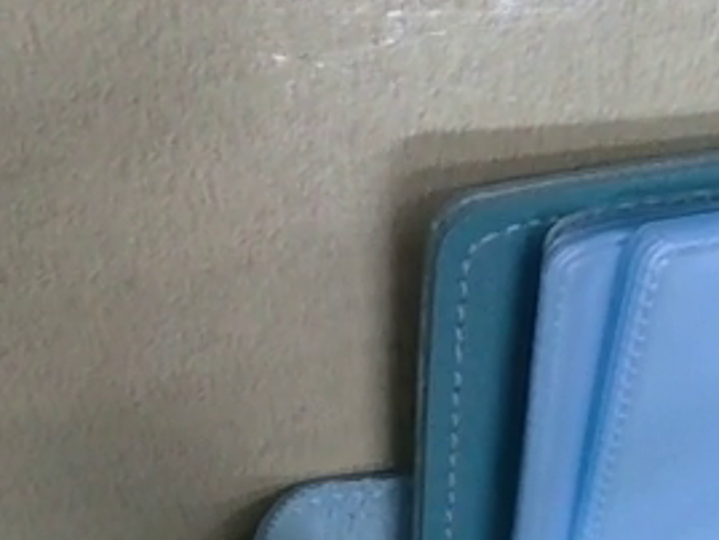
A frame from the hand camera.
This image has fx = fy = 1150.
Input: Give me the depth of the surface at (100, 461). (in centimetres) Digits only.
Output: 13.2
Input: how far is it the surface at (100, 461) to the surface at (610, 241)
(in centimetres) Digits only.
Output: 6.3
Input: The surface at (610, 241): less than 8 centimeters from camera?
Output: nope
